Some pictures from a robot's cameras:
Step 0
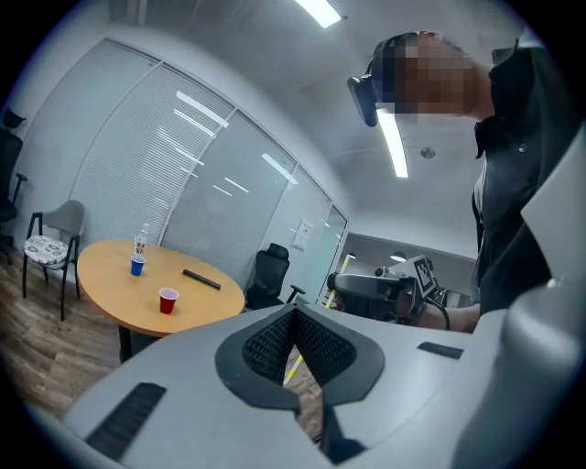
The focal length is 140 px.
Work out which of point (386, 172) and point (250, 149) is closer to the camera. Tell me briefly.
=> Pretty sure it's point (250, 149).
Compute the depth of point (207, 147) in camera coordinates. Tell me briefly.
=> 113 centimetres from the camera.
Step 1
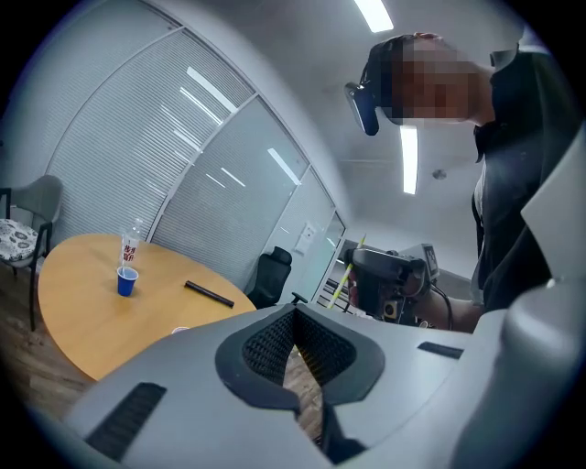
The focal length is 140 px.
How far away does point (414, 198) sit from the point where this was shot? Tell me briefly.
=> 230 centimetres or so.
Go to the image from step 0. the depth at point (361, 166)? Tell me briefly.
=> Point (361, 166) sits about 253 centimetres away.
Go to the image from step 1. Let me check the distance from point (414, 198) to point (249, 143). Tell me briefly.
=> My estimate is 318 centimetres.
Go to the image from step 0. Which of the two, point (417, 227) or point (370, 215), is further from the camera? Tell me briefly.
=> The farther one is point (370, 215).
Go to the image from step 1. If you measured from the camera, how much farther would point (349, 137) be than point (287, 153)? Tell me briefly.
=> Something like 45 centimetres.
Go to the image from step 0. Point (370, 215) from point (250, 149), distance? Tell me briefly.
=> Approximately 299 centimetres.
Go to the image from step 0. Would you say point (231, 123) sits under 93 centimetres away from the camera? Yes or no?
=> No
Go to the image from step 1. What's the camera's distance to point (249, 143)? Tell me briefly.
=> It's roughly 116 centimetres from the lens.
